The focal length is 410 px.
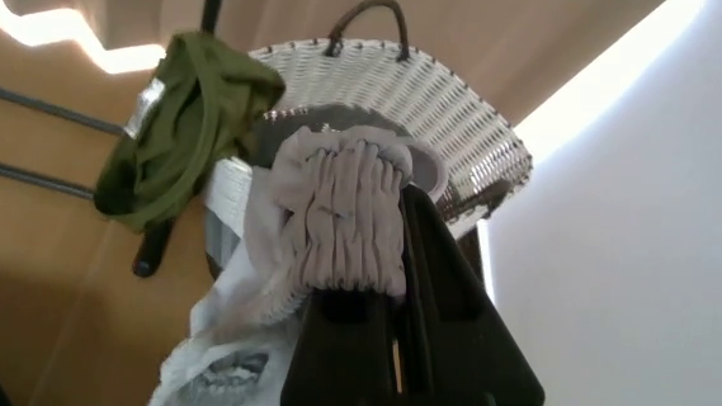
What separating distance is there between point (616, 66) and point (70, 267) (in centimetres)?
104.9

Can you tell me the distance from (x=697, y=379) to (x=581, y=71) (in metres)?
0.585

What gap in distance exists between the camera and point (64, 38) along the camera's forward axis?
830 millimetres

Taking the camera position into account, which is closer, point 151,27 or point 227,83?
point 227,83

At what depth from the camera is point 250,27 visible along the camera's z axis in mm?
879

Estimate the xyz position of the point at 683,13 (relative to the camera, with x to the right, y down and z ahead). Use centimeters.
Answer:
(55.1, -32.4, 71.7)

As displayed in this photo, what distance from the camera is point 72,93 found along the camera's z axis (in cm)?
79.5

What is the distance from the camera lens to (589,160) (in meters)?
0.822

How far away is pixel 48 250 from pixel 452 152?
0.695 m

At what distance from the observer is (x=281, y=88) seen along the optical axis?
1.531ft

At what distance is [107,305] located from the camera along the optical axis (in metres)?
0.672

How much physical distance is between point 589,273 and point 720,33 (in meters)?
0.437

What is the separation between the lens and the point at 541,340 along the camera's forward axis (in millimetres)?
827

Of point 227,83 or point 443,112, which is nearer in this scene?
point 227,83

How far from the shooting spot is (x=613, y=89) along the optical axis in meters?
0.810

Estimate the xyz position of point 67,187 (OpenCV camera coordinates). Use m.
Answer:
(-0.515, -0.028, 0.717)

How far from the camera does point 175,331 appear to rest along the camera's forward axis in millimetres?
700

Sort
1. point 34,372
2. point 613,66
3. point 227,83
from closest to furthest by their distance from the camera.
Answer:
1. point 227,83
2. point 34,372
3. point 613,66

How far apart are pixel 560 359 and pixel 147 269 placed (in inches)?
30.37

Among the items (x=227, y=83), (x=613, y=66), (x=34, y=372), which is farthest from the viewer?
(x=613, y=66)

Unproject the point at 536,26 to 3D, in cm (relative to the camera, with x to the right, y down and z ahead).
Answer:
(33.4, -33.7, 79.6)

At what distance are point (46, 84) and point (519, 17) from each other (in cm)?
90.8
